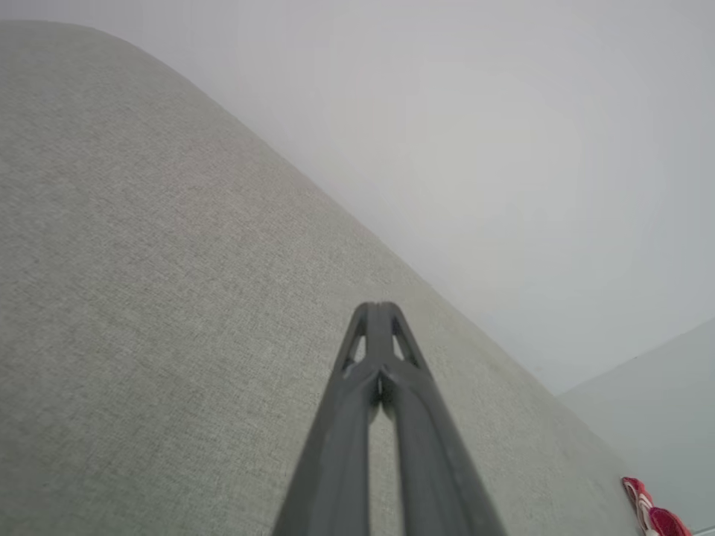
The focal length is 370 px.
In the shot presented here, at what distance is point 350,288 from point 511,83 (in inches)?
15.31

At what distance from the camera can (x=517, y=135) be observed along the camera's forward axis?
0.526m

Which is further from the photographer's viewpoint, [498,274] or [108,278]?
[498,274]

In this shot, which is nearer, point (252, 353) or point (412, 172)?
point (252, 353)

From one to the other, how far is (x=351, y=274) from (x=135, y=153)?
193mm

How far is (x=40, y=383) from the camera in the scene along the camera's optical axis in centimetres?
15.2

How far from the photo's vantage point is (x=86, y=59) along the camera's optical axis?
31.7 centimetres

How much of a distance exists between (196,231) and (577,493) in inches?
17.36

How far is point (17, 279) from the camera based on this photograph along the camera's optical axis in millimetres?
168

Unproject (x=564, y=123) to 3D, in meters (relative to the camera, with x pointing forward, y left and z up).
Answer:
(0.503, -0.298, 0.211)

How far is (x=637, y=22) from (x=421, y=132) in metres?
0.299

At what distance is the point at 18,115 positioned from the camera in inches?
8.99

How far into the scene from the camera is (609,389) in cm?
78.3

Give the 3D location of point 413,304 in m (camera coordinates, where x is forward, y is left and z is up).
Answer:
(0.385, -0.058, -0.039)

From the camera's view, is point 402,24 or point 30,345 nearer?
point 30,345

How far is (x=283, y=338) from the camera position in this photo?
0.791 feet

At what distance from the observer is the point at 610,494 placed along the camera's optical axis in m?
0.428

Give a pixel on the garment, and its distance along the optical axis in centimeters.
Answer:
[652,513], 47.3 centimeters
